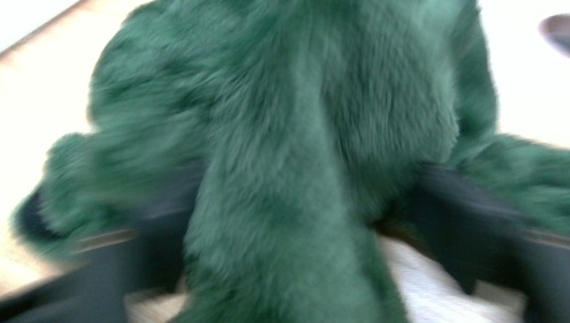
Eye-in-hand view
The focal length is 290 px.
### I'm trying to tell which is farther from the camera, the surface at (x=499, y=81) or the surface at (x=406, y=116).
the surface at (x=499, y=81)

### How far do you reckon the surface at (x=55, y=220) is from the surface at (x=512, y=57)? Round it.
25 centimeters

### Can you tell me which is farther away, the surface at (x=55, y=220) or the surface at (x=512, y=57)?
the surface at (x=512, y=57)

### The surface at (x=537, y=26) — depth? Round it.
19 centimeters

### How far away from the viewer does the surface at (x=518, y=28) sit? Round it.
18 centimeters

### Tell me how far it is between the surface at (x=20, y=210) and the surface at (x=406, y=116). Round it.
15 centimeters

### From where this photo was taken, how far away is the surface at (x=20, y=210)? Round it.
12 centimeters

